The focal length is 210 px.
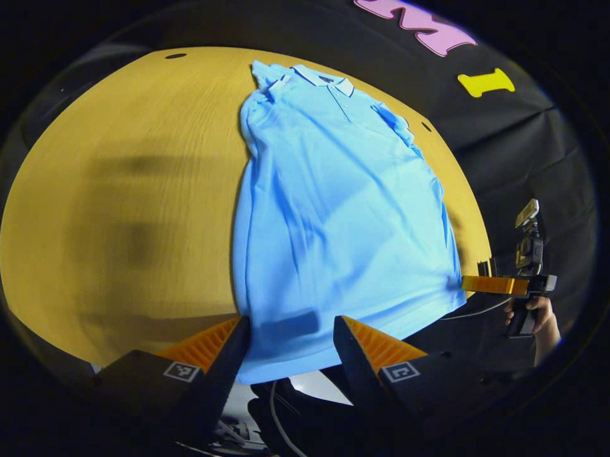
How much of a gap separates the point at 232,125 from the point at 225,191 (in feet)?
0.347

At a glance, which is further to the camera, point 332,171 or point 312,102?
point 312,102

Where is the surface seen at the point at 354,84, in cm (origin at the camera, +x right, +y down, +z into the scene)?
(15.8, -50.3, 46.3)

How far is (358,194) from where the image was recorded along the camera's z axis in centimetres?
24.4

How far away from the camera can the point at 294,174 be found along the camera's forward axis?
21.2cm

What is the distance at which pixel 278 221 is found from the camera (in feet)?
0.609

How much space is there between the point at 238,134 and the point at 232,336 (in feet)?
0.732

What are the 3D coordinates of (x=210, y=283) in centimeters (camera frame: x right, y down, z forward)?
(-7.3, 4.8, 14.2)

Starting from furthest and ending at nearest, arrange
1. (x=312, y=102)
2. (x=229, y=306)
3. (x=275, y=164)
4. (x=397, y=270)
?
(x=312, y=102)
(x=397, y=270)
(x=275, y=164)
(x=229, y=306)

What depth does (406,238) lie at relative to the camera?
261 mm

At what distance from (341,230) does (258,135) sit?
5.90 inches

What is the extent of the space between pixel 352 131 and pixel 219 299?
0.329 metres

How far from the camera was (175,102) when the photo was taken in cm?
18.0

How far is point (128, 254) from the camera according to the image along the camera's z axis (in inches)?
4.53

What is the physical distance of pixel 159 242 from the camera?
13.2cm

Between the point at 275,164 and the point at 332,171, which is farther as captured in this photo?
the point at 332,171

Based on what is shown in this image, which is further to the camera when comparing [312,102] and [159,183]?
[312,102]

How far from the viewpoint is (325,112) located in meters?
0.294

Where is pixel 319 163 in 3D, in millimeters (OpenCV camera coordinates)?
(18, -89, 236)

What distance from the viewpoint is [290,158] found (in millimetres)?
218

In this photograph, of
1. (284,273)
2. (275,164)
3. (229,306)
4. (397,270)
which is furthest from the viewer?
(397,270)

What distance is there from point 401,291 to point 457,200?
0.422 metres

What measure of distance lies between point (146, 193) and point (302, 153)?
0.577 feet
